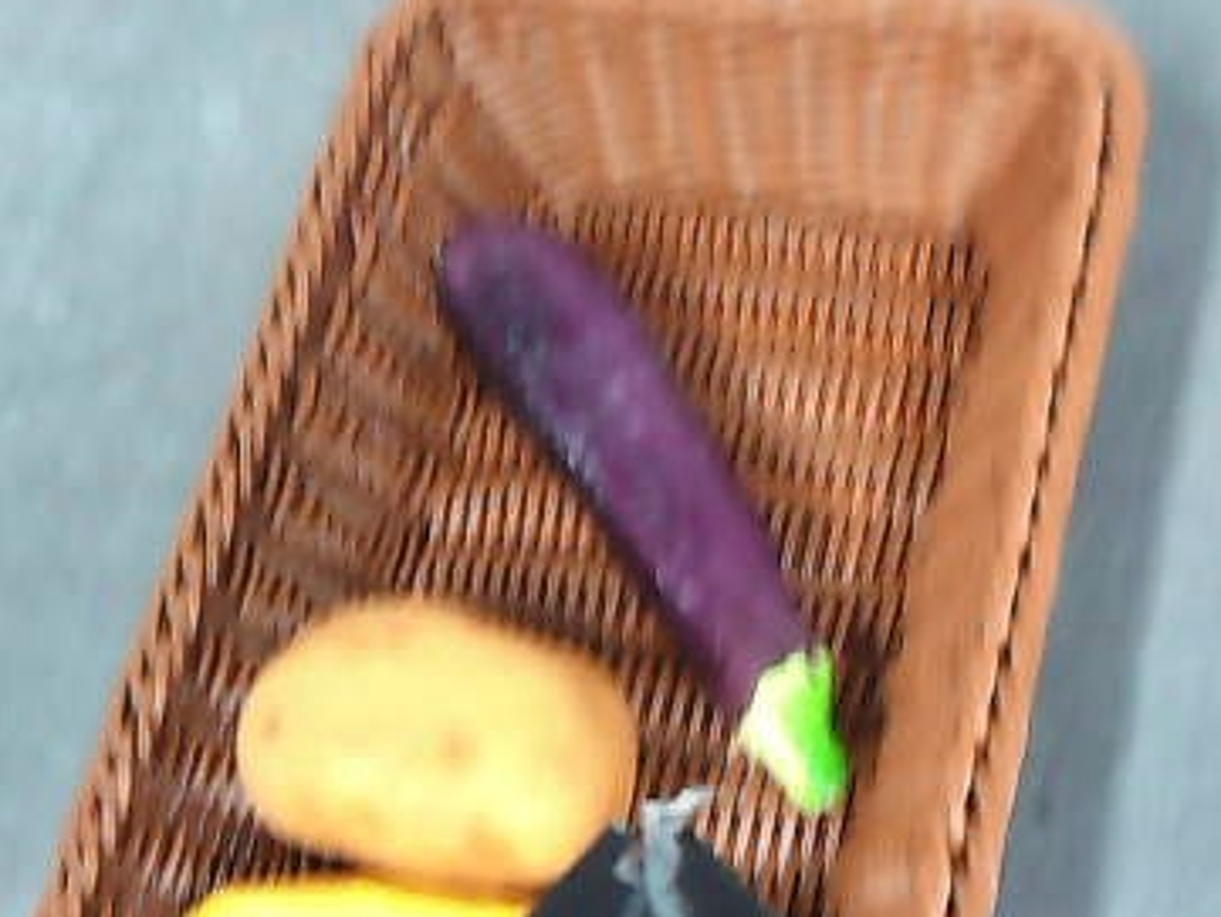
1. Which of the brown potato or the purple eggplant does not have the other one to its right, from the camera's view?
the purple eggplant
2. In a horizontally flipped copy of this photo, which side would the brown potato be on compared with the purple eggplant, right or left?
right
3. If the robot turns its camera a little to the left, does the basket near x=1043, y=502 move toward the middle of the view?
no
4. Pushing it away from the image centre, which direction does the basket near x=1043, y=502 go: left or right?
right
